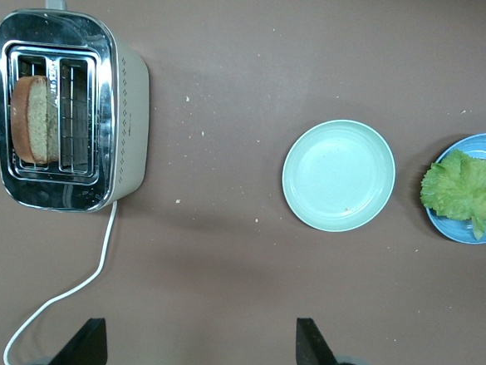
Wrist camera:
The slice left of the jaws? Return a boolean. true
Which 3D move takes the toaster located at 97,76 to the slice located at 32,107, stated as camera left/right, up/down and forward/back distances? 6 cm left, 4 cm down, 3 cm back
